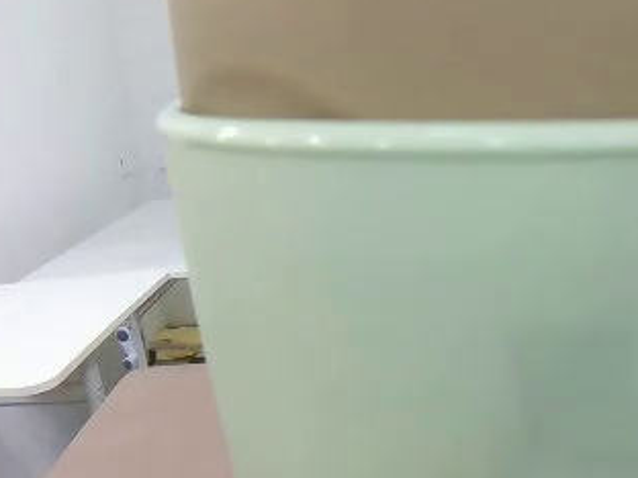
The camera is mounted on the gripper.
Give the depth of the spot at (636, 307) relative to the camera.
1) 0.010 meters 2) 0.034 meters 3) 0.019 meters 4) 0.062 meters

4

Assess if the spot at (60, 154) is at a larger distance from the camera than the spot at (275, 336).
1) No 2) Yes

2

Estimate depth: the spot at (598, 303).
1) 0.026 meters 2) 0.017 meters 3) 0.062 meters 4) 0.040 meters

3

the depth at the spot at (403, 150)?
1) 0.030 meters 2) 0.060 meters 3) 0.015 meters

2

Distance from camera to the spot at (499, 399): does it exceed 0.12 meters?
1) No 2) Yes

1

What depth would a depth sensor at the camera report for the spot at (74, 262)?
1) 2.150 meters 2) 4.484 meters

1

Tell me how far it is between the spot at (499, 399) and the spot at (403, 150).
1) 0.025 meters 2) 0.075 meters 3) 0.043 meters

1

